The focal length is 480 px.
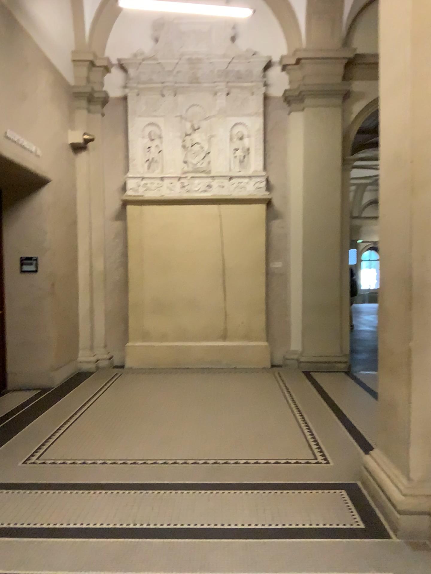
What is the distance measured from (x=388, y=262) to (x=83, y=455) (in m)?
2.78

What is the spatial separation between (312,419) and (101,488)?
86.7 inches

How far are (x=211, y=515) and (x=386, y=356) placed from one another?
1449 millimetres

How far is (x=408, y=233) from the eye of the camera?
9.07 ft

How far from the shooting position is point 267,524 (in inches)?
111

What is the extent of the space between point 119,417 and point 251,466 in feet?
5.65

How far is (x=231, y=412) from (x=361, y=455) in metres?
1.67

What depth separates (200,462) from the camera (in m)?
3.71

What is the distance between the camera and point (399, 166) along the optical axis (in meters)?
2.76

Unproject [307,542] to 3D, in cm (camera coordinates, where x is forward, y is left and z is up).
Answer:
(263, -50, -142)

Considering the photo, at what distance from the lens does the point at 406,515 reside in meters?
2.70

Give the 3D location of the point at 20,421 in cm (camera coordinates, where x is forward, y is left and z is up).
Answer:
(467, 192, -133)

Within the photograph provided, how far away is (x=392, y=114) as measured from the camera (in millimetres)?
2783

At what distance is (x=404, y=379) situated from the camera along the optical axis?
278 cm

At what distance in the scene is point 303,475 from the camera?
342 centimetres

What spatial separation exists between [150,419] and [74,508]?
1.75 m

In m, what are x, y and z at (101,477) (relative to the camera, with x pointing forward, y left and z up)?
(3.45, 0.83, -1.39)

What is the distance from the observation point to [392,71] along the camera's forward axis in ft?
9.37
